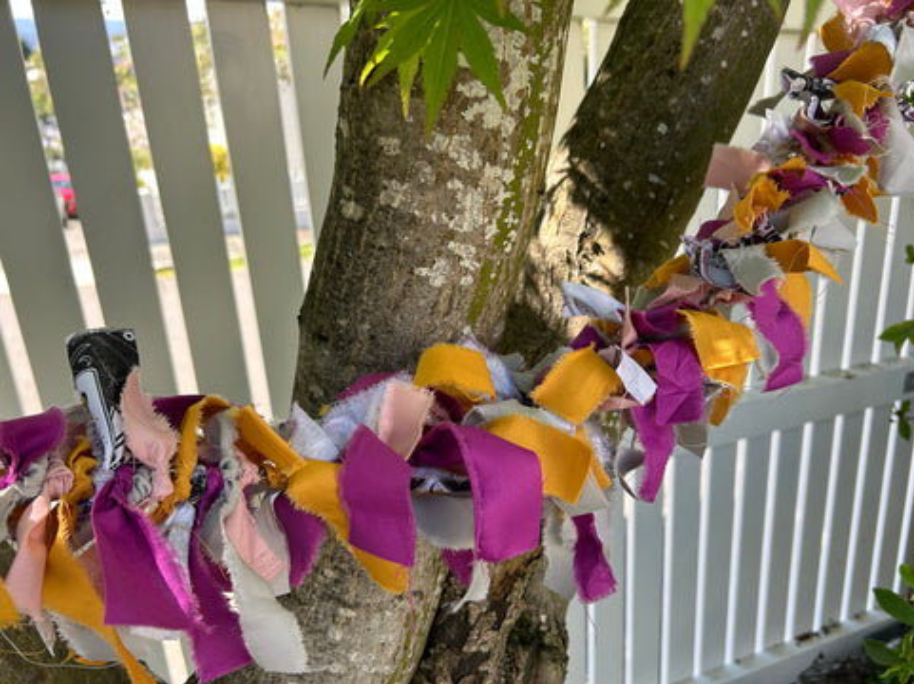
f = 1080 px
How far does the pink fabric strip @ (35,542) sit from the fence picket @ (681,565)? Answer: 136.6 cm
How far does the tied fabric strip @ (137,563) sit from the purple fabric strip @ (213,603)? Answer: 6.3 cm
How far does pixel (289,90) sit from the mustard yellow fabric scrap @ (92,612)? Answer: 72.2 cm
